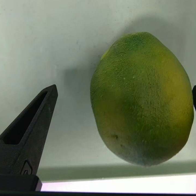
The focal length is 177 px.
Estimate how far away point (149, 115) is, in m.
0.086
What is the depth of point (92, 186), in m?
0.191
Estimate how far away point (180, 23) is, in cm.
13.3
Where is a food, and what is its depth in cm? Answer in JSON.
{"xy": [141, 99], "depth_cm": 8.6}
